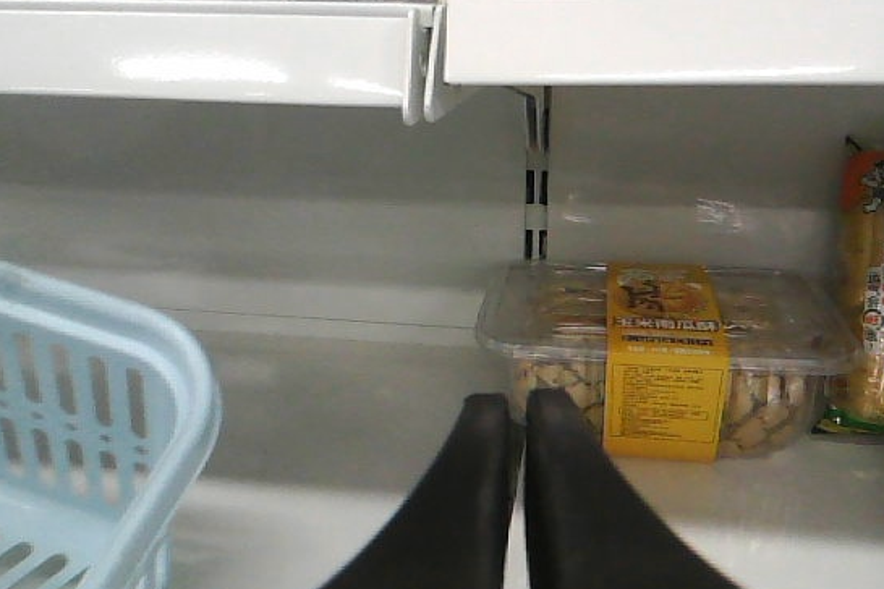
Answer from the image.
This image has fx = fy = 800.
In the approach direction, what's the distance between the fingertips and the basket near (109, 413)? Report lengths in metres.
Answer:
0.223 m
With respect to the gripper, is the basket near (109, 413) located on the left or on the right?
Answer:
Left
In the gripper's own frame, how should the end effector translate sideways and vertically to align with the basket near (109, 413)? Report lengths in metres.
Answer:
0.186 m to the left, 0.133 m down
